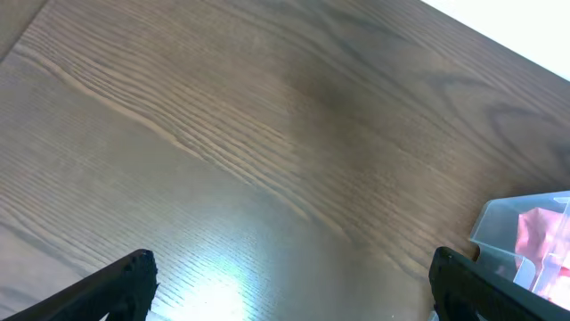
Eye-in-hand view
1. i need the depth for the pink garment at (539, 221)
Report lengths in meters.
0.326 m
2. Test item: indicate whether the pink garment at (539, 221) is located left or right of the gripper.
right
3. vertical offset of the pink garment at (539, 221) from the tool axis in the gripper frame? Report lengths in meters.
0.133 m down
